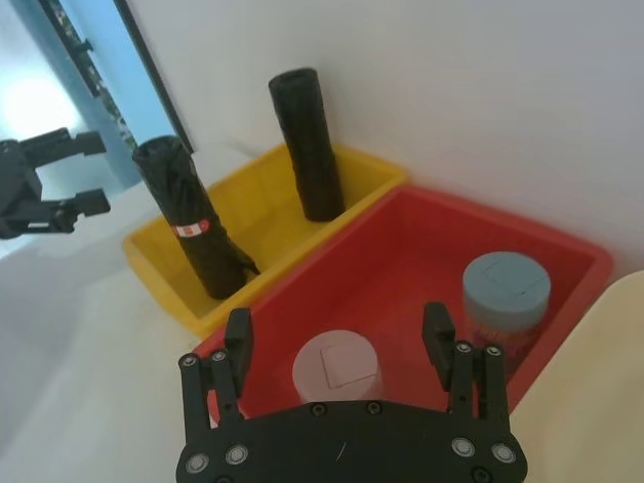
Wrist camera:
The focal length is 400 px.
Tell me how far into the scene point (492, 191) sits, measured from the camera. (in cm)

33.2

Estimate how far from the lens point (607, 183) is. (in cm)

25.7

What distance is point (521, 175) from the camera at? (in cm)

30.5

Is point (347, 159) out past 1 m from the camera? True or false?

false

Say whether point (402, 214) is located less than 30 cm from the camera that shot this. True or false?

false

